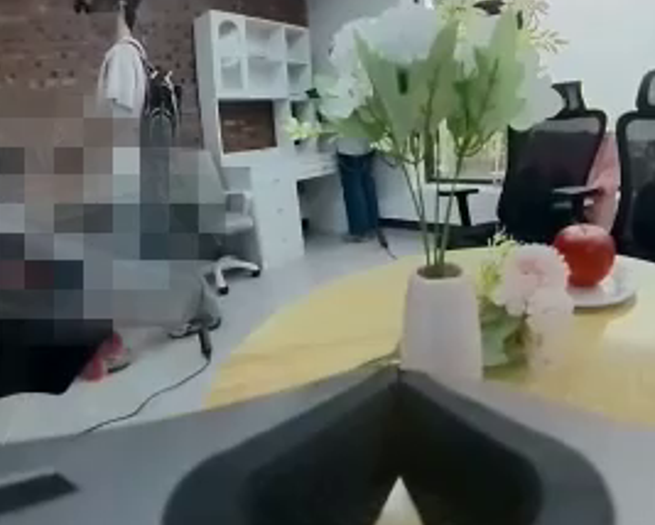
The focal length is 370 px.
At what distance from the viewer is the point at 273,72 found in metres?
2.909

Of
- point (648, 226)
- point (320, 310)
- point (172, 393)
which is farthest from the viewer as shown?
point (172, 393)

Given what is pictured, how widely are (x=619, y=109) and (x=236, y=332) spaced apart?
296.0 cm

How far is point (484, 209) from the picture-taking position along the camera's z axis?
2.792 meters

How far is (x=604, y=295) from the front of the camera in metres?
0.375

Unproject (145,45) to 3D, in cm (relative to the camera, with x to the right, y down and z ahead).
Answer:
(-136.5, -147.0, 231.9)

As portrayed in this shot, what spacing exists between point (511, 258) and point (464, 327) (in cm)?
12.8

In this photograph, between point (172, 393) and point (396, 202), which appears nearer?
point (172, 393)

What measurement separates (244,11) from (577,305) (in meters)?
3.363

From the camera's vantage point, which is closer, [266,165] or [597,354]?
[597,354]

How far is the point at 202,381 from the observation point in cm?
167.6

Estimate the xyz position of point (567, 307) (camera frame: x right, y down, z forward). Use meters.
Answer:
(0.196, 0.045, 0.269)

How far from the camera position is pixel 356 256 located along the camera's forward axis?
2.860m

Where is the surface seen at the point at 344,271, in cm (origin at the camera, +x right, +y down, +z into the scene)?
(11.7, 6.3, 264.0)

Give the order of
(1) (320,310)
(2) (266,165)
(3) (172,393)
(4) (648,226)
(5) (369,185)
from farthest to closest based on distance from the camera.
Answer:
(5) (369,185), (2) (266,165), (3) (172,393), (4) (648,226), (1) (320,310)

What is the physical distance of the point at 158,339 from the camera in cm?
203.9

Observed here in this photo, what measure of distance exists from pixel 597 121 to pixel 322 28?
2.776 metres

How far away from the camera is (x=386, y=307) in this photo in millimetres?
479

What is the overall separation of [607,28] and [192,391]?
3422mm

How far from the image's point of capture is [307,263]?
2.849 meters

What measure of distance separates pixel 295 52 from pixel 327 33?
39.7cm

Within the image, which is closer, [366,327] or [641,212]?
[366,327]

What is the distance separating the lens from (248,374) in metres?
0.391
